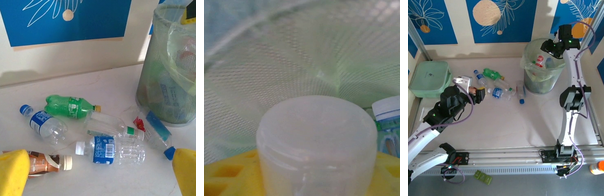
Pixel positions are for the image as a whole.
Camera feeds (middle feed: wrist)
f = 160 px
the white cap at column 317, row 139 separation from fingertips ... 1.4 in
